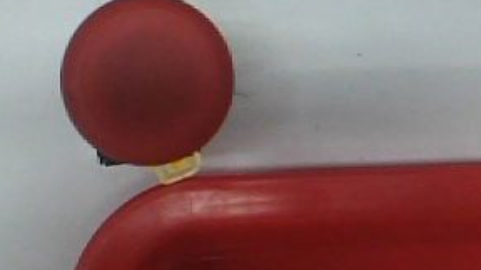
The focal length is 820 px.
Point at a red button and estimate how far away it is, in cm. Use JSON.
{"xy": [146, 79], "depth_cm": 18.0}
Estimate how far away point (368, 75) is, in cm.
26.2
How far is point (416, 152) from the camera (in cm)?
26.0
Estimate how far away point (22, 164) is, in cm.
24.7
